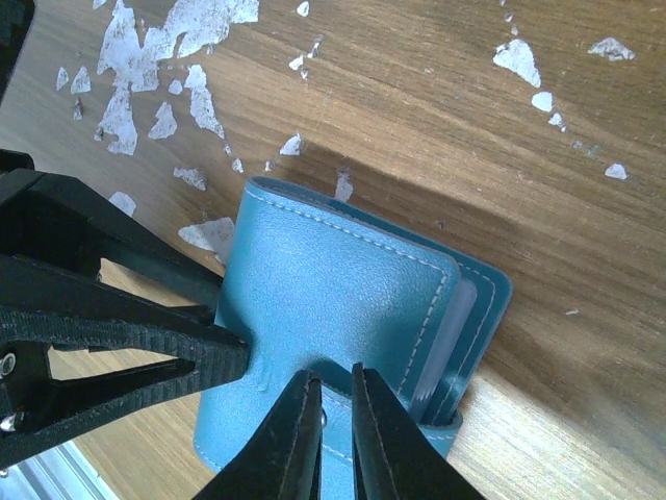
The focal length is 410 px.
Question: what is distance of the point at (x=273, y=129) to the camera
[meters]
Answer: 0.14

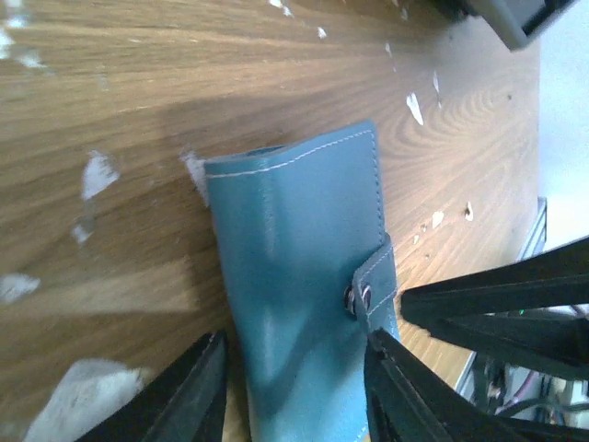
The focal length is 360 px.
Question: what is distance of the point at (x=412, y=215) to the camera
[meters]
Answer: 0.19

